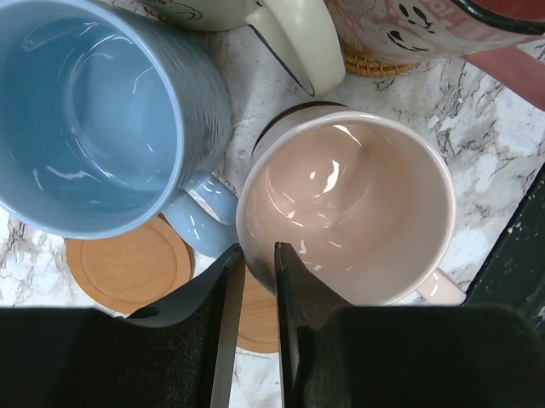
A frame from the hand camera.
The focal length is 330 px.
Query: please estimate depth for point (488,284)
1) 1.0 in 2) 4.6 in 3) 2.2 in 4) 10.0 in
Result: 4)
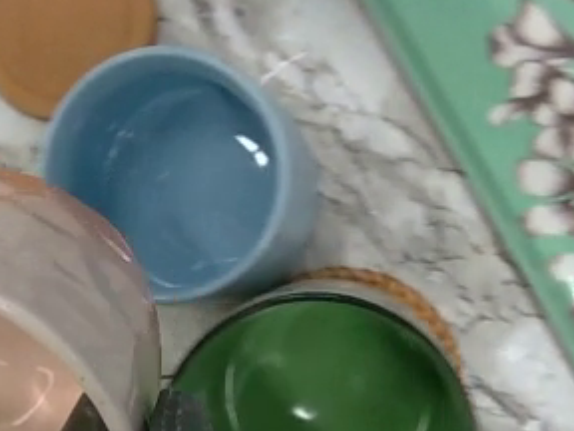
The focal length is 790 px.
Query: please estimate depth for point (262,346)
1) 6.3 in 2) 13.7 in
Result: 2)
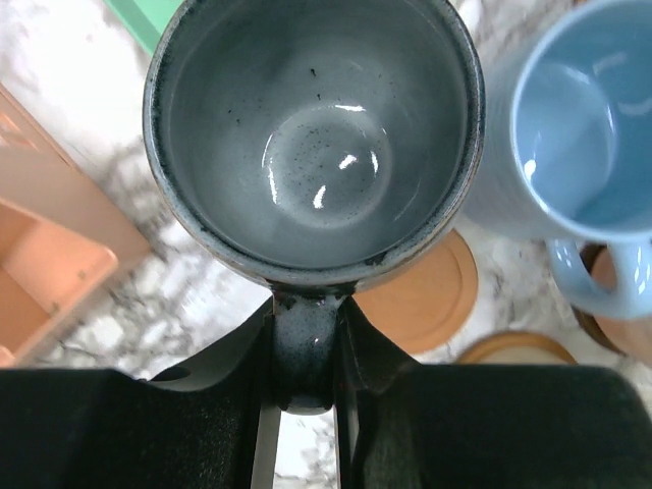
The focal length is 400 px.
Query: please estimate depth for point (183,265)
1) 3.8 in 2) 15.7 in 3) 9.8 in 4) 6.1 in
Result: 3)
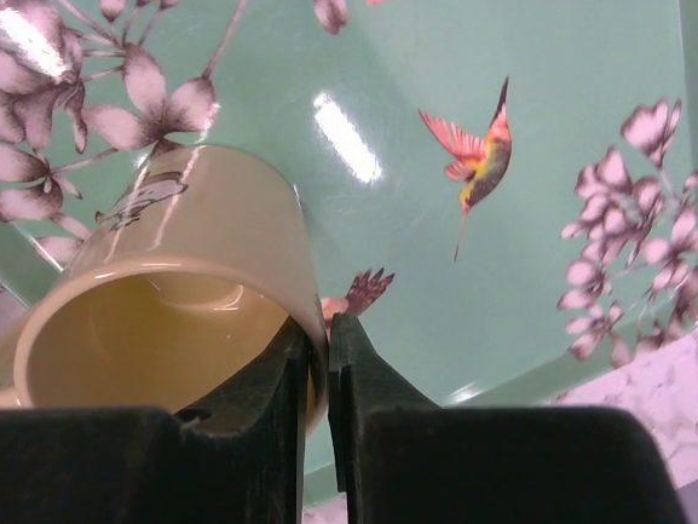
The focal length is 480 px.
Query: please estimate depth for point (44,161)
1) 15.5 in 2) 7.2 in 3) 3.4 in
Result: 2)
